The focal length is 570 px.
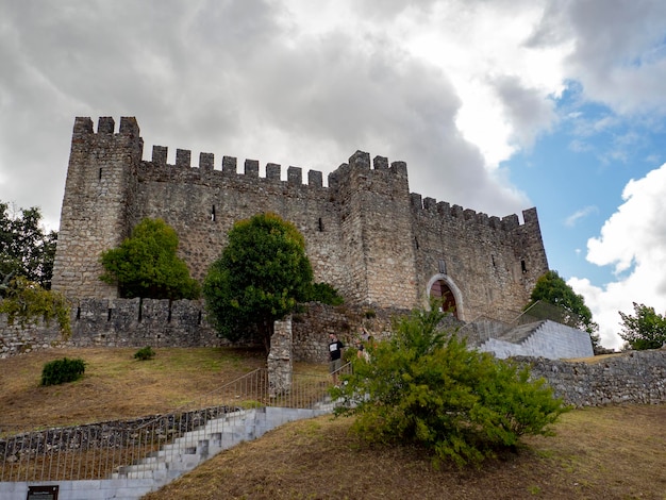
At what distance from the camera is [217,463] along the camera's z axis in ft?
33.7

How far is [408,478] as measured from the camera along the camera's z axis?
29.5 ft

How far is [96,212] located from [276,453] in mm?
16561

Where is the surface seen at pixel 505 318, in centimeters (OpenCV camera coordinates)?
(768, 305, 2536)

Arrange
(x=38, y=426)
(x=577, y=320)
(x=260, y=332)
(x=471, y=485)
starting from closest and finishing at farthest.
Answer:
(x=471, y=485), (x=38, y=426), (x=260, y=332), (x=577, y=320)

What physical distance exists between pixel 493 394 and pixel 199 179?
68.7ft

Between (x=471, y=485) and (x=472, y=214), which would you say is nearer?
(x=471, y=485)

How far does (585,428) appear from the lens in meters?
12.6

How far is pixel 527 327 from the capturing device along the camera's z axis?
22828 mm

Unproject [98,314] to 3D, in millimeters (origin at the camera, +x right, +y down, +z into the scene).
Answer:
(-8079, 2217, 19672)

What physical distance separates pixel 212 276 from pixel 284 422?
25.9 ft

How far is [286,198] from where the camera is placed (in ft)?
94.7

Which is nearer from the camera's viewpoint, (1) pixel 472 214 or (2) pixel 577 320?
(2) pixel 577 320

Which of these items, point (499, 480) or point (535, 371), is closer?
point (499, 480)

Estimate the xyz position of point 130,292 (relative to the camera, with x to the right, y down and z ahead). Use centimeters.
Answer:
(-796, 165, 2242)

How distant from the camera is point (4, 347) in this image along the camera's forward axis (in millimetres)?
18266

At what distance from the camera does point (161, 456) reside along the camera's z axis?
1048 cm

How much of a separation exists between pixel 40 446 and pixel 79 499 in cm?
230

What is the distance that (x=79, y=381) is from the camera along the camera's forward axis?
49.3 ft

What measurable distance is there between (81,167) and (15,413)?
13568 mm

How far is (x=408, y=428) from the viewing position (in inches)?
398

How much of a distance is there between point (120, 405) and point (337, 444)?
18.7 ft

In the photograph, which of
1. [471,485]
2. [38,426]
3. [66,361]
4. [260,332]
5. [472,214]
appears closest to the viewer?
[471,485]
